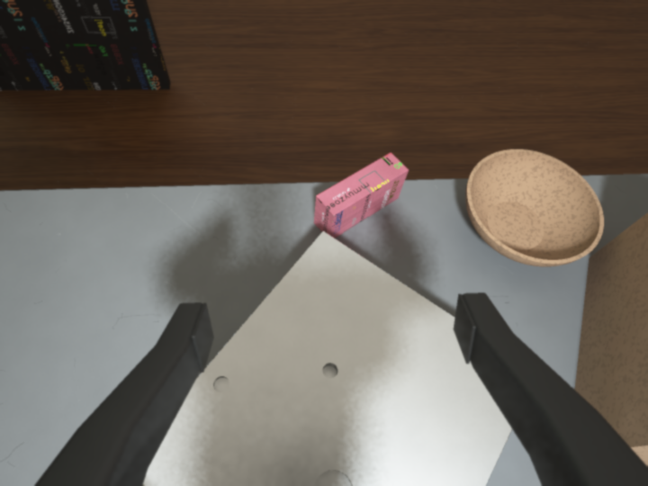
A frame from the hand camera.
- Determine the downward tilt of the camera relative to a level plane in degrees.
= 61
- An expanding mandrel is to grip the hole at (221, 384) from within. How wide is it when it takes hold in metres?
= 0.009
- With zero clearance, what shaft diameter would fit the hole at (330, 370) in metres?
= 0.009
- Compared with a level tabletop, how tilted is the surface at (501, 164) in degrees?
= 64
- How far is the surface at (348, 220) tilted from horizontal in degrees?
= 90
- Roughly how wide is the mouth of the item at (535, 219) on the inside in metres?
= 0.094
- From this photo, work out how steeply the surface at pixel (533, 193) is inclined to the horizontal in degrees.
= 39
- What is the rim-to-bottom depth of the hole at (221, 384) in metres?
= 0.003
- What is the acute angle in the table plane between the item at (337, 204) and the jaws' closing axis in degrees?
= 36
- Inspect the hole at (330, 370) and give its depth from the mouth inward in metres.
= 0.007
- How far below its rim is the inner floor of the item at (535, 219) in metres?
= 0.032
